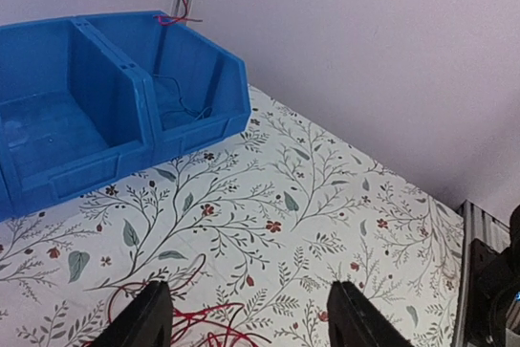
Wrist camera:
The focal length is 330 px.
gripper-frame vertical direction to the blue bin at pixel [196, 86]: down
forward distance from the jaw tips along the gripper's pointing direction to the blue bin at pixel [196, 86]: 0.389 meters
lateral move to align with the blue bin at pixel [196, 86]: left 0.079 meters
